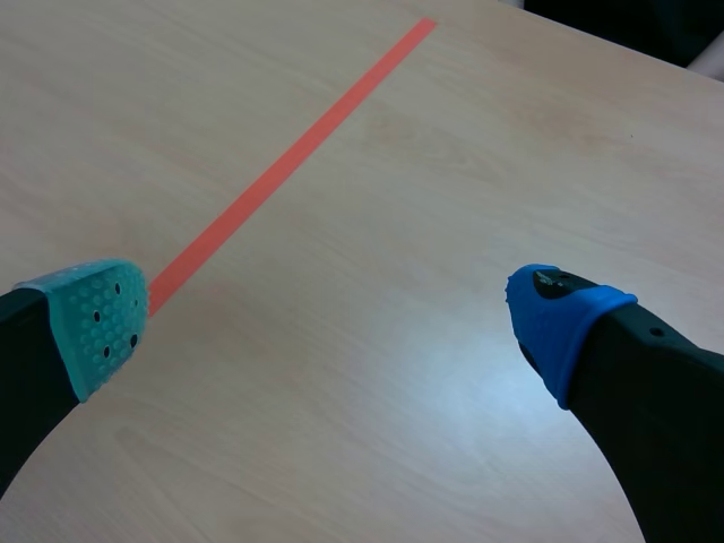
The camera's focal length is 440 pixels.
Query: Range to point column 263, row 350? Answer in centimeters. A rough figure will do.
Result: 31 cm
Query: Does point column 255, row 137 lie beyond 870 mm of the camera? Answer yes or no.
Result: no
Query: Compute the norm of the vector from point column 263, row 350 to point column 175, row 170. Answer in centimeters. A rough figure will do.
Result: 19 cm
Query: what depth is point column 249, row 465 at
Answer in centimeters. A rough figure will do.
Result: 27 cm
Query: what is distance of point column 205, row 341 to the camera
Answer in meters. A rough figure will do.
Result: 0.31 m
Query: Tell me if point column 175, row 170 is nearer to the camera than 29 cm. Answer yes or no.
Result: no
